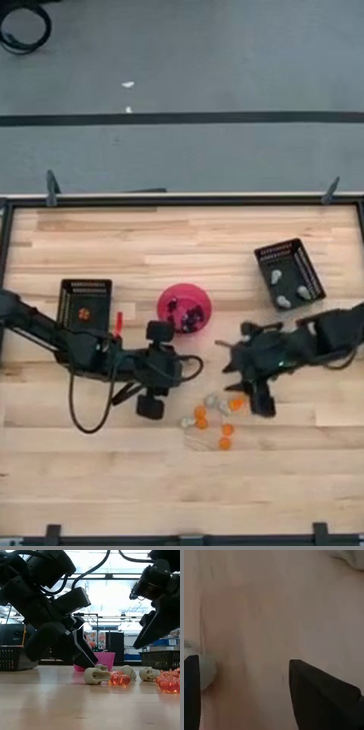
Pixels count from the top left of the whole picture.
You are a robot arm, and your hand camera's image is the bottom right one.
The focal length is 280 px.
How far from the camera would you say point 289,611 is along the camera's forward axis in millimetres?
139

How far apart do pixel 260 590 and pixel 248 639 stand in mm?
28

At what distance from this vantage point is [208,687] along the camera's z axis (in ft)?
0.435

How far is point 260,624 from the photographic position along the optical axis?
0.456ft

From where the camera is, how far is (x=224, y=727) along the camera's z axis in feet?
0.409

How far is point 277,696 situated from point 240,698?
0.057ft

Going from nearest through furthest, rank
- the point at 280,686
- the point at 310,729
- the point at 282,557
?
the point at 310,729 → the point at 280,686 → the point at 282,557

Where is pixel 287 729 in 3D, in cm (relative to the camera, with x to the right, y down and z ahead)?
(0.5, 3.8, 12.0)

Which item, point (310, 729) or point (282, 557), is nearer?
point (310, 729)

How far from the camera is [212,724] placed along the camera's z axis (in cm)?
12.6

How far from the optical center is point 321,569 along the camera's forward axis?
14.3 centimetres

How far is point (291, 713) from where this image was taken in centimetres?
12.2

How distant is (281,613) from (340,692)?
6.9 centimetres

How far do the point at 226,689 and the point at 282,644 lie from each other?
3.4cm

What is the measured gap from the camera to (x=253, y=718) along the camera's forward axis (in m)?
0.124

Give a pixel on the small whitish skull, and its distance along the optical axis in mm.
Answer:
(206, 670), 124 mm

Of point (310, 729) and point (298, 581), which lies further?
point (298, 581)

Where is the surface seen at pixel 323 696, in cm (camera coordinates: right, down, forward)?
(1.3, 1.5, 7.7)
